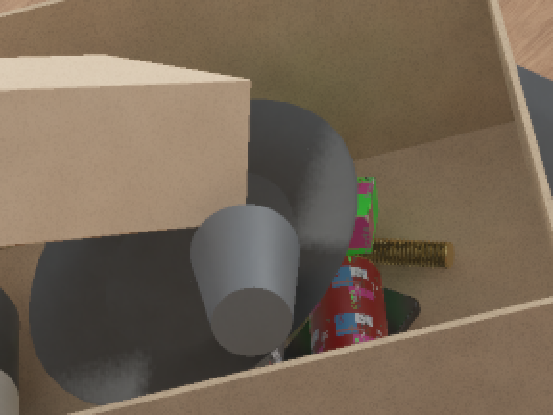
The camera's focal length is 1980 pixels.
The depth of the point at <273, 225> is 1.25 m.
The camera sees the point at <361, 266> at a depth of 1.38 m.
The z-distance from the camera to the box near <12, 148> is 1.17 m.
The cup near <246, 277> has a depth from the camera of 1.20 m.
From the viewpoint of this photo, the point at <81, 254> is 1.39 m away.
